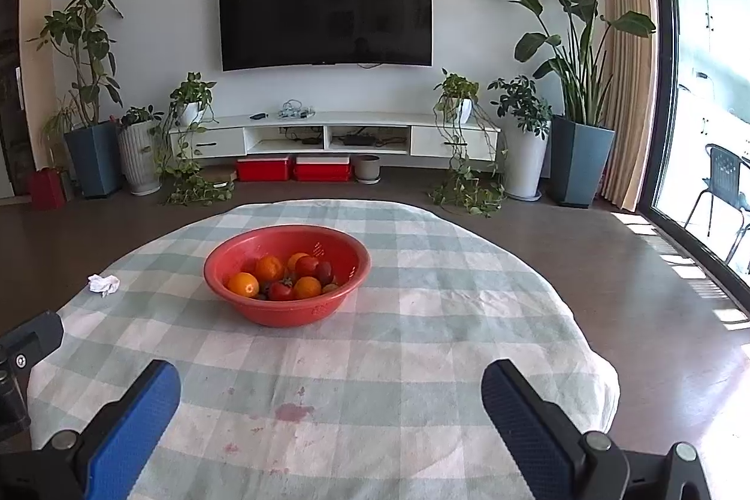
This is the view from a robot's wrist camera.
Operator: How wide must the gripper open to fit around the red colander bowl @ (343, 251) (inches)?
Robot: Just about 7.2 inches.
Operator: Which of these two is further from the camera: the red colander bowl @ (343, 251), the television @ (310, 8)?
Robot: The television is more distant.
Operator: How far do you reckon the television @ (310, 8) is from the red colander bowl @ (343, 251) (inches)?
Robot: My estimate is 83.5 inches.
